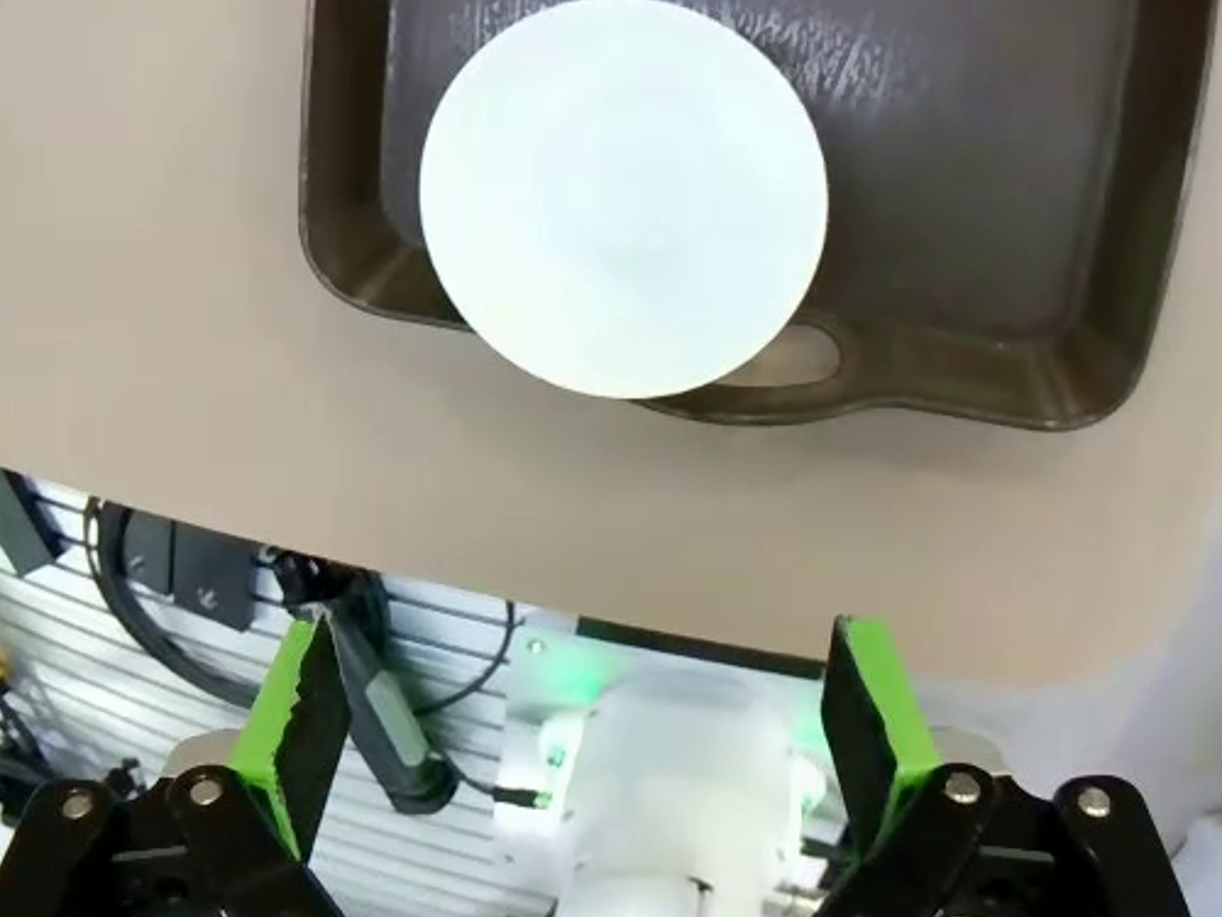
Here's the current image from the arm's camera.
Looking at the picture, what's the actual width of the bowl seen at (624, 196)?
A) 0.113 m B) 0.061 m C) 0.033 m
A
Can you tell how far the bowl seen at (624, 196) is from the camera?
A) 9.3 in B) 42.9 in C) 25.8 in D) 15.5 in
A
